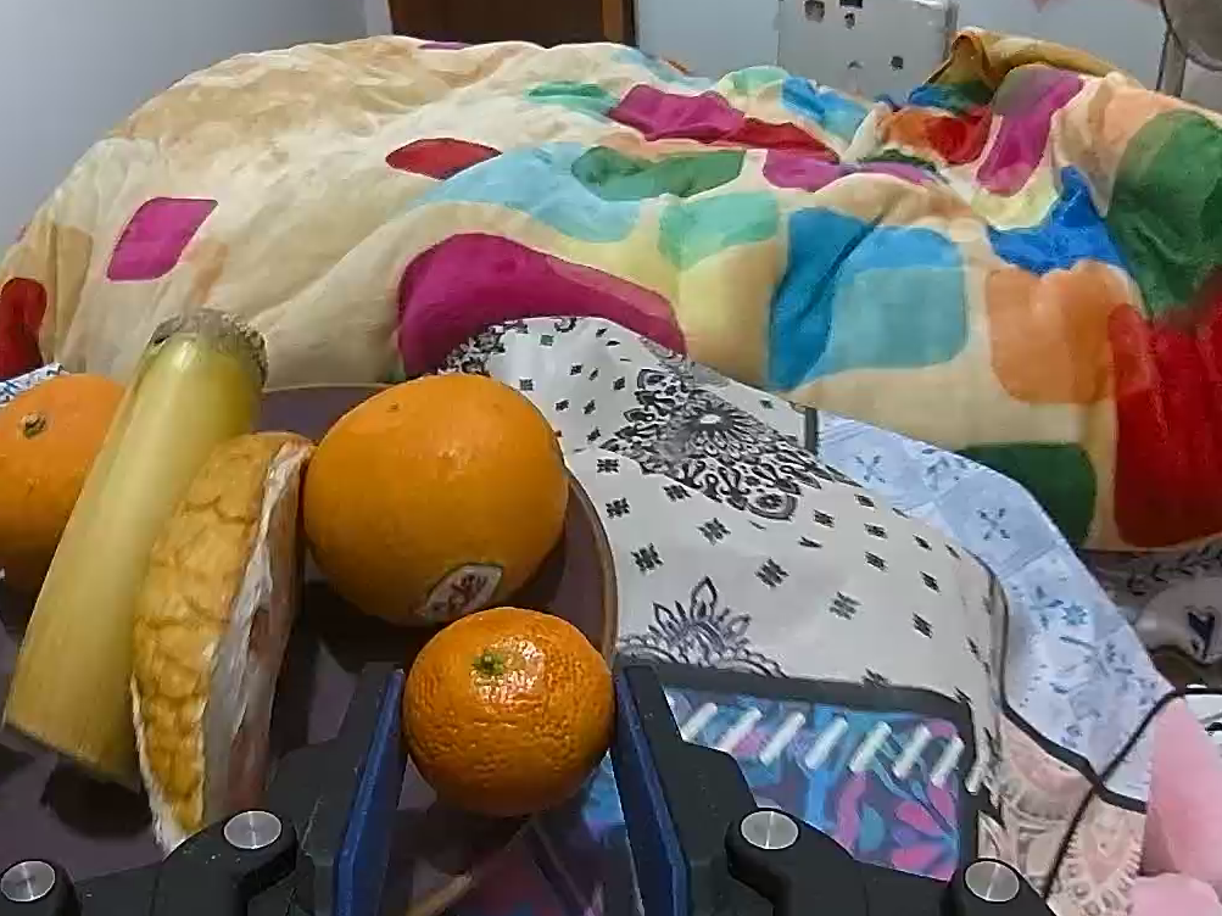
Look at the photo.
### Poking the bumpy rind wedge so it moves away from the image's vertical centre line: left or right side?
right

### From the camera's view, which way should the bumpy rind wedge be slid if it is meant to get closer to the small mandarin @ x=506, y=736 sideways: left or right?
right

